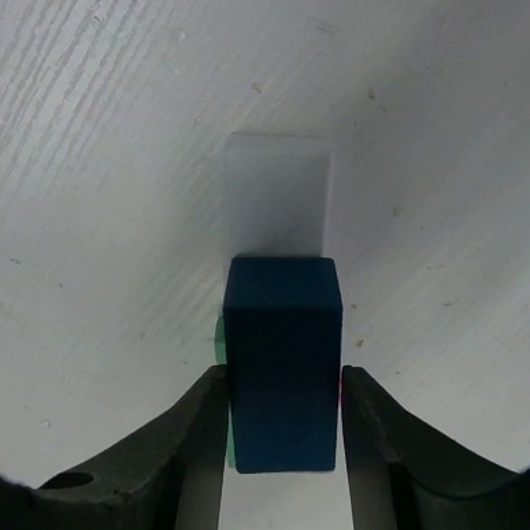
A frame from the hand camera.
Input: If the end effector travels 10 cm straight along where it's pointed, does it stop short of the white block seen at (280, 195)? Yes or no?
Output: no
Input: Checking: how far is the dark blue block seen at (281, 359) from my camera right now? (Unit: cm)
Output: 13.6 cm
Input: teleop check: sideways distance from claw to the dark blue block seen at (281, 359)? (Unit: cm)
Output: 0.2 cm to the left
